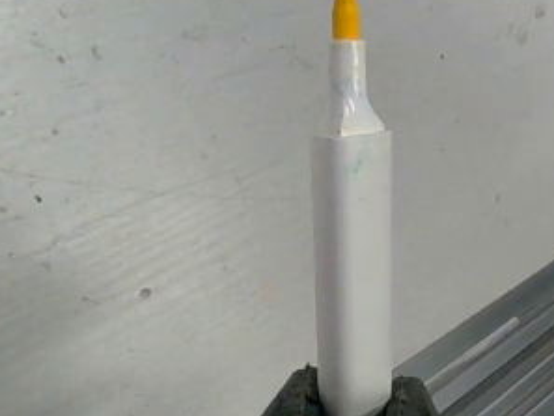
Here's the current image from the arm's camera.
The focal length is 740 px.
What's the camera's distance to point (411,8)? Answer in inches. 10.7 in.
Which object lies further away from the lens, point (366,258) or point (459,120)? Point (459,120) sits farther back.
Identify whichever of point (403,301) and point (336,211) lies farther from the camera. That would be point (403,301).
Depth estimate for point (163,232), please. Answer in inches. Depth: 8.7 in.
Is the separation between point (83,94) and the camera under 20 in? Yes.
Estimate, in the real 3D scene, the distance from point (411,8) to point (403,301). Answer in inches. Around 4.2 in.
